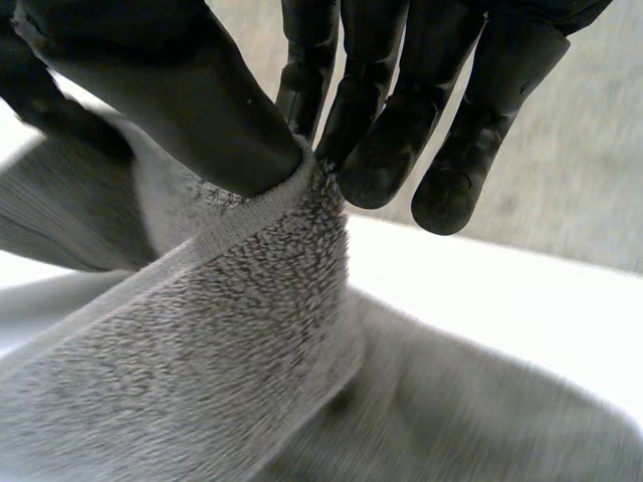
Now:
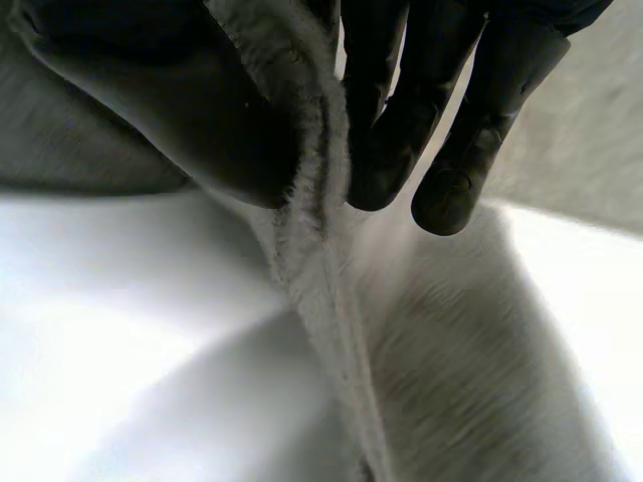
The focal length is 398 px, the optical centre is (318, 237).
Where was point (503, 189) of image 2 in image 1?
[390, 213]
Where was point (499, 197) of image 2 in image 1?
[388, 219]
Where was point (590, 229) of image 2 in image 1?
[445, 238]
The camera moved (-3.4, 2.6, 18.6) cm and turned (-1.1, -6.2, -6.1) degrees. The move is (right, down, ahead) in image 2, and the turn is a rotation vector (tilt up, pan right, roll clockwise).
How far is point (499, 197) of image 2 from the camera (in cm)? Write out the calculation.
Same point in image 1: (388, 219)
Lens distortion: small
Corrected for the turn = (388, 219) rotated by (1.1, 6.2, 6.1) degrees = (435, 221)
Parallax in x = 435 - 499 = -64 px
Pixels from centre = 435 - 318 = 117 px
Depth = (focal length * move right - pixels from centre * move ahead) / parallax = (398 * (-3.4) - 117 * 18.6) / (-64) = (-1353.2 - 2176.2) / (-64) = -3529.4 / (-64) = 55.1 cm
